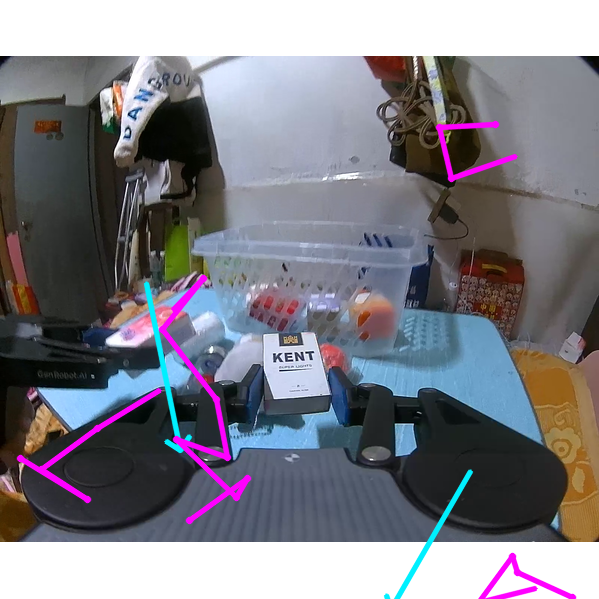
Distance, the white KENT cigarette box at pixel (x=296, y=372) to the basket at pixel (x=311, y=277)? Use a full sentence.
The segment joining the white KENT cigarette box at pixel (x=296, y=372) and the basket at pixel (x=311, y=277) has a length of 15.8 cm.
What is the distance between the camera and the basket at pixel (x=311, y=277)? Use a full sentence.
The z-distance from the camera to the basket at pixel (x=311, y=277) is 28.4 cm.
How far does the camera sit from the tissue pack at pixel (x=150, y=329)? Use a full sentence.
The range from the camera to the tissue pack at pixel (x=150, y=329) is 20.8 cm.
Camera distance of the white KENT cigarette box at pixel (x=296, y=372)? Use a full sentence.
From the lens, the white KENT cigarette box at pixel (x=296, y=372) is about 14.0 cm away.
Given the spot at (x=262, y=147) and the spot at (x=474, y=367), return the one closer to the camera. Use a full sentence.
From the camera's viewpoint, the closer of the spot at (x=262, y=147) and the spot at (x=474, y=367) is the spot at (x=474, y=367).
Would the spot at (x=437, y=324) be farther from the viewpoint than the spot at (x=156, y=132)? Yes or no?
No
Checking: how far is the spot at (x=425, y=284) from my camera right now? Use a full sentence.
The spot at (x=425, y=284) lies at roughly 87.0 cm from the camera.
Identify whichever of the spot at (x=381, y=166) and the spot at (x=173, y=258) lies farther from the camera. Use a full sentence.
Given the spot at (x=381, y=166) and the spot at (x=173, y=258), the farther one from the lens is the spot at (x=173, y=258).
